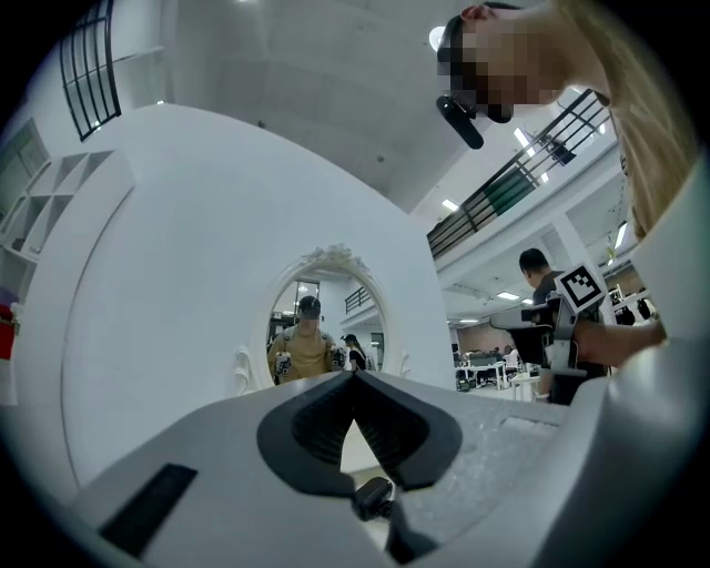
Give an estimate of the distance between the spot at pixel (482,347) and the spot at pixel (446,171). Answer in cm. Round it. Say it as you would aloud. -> six hundred sixteen centimetres
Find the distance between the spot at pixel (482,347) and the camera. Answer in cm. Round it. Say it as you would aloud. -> five hundred thirty centimetres
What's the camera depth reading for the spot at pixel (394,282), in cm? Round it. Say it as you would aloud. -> eighty-one centimetres
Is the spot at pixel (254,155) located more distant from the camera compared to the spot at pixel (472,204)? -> nope
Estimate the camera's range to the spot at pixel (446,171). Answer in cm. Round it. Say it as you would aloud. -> three hundred forty-seven centimetres
